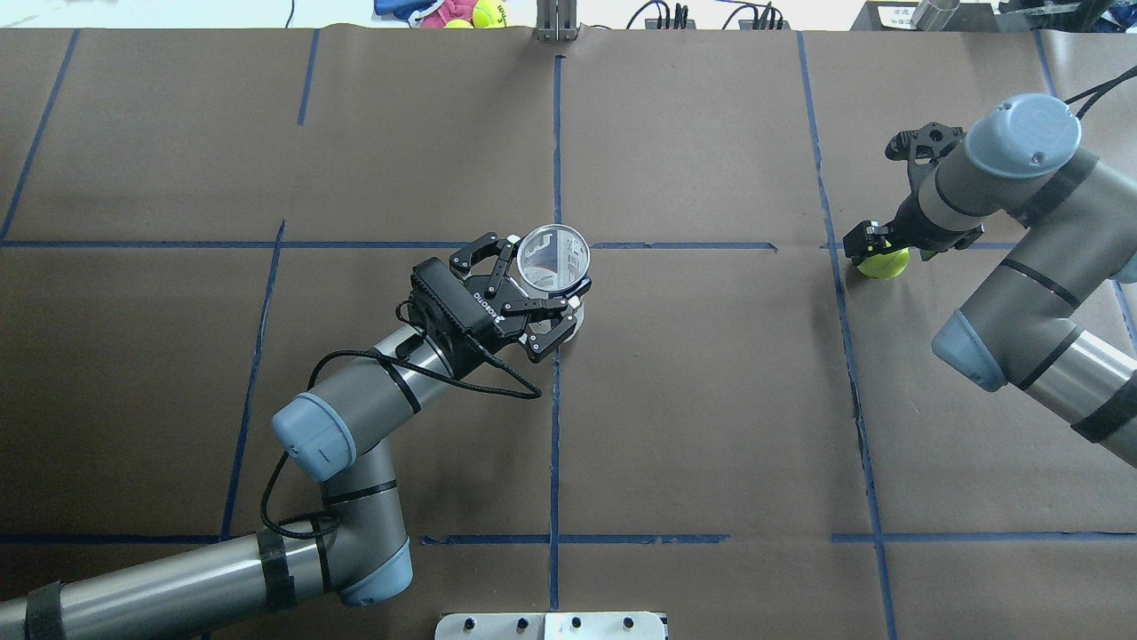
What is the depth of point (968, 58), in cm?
102.4
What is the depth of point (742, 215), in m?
0.921
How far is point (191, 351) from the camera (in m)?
0.834
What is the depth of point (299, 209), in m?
0.911
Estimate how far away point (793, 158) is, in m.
0.947
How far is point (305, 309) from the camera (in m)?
0.858
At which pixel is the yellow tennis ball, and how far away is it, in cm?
(886, 266), 83.4 cm
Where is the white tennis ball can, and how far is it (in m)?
(552, 258), 0.742 m
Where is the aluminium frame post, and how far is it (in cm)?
(555, 19), 99.0 cm
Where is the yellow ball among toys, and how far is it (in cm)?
(487, 14), 111.3 cm
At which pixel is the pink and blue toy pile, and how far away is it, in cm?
(419, 14), 116.3 cm
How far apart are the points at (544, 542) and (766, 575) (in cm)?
26.7
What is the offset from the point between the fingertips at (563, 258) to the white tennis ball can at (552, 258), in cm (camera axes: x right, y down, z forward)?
-1.5, -0.6, 6.5
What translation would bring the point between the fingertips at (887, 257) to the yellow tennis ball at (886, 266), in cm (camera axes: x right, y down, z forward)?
-1.0, 1.3, -1.5
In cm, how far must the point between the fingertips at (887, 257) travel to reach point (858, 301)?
7.0
